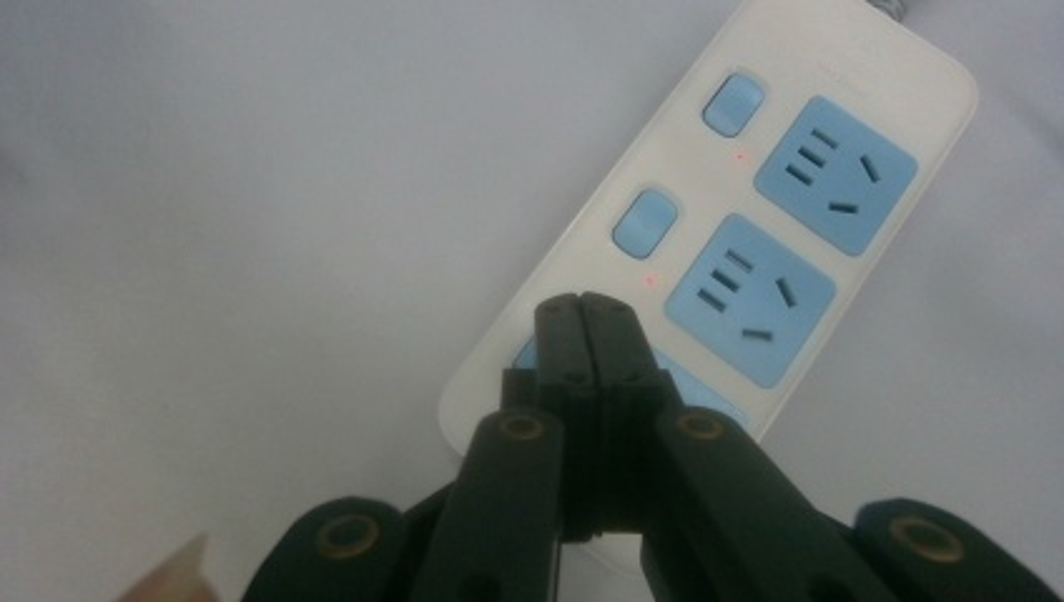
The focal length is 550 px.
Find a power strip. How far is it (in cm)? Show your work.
Location: (736, 224)
Opposite edges: (606, 181), (823, 343)
Size in the image = √((823 - 606)² + (343 - 181)²) = 271 px
True size ≈ 7.0 cm
Depth = focal length × true size / size in the image = 550 × 7.0 / 271 = 14.2 cm
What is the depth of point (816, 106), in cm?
14.9
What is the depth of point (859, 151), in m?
0.147
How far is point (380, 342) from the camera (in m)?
0.166
